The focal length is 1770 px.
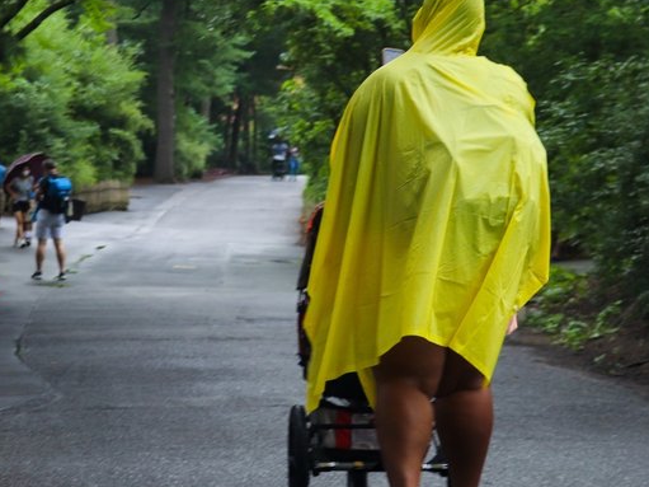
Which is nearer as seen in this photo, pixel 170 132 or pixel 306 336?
pixel 306 336

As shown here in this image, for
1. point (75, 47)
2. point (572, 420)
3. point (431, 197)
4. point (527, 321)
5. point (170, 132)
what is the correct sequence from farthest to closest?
point (170, 132)
point (75, 47)
point (527, 321)
point (572, 420)
point (431, 197)

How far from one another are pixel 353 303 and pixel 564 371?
872cm

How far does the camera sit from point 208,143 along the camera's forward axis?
76.8 metres

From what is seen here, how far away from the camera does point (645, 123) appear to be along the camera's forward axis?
15.4 metres

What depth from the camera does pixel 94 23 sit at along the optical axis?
29.4 meters

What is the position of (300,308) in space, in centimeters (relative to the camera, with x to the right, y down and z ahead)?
(-10, 27, 737)

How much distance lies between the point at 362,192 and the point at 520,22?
79.7ft

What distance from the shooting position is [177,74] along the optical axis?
69.5 m

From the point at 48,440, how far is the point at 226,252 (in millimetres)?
23954

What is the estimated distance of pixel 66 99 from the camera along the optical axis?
46.4 metres

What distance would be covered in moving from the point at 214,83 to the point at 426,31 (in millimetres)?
65247

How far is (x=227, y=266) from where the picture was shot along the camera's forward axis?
100.0 ft

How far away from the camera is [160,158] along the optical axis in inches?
2726

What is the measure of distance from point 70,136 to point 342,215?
3918 centimetres

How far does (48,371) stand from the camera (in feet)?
48.2

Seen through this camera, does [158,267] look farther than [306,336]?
Yes

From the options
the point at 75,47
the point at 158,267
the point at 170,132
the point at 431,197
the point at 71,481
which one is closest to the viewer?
the point at 431,197

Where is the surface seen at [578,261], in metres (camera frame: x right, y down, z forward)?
(3.83, 0.26, 27.35)

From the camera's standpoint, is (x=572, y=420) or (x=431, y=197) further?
(x=572, y=420)

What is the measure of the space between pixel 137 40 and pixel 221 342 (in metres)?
54.0

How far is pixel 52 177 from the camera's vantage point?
26.3 metres

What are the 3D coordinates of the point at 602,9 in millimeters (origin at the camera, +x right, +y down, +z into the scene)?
(4142, -3497, 26741)
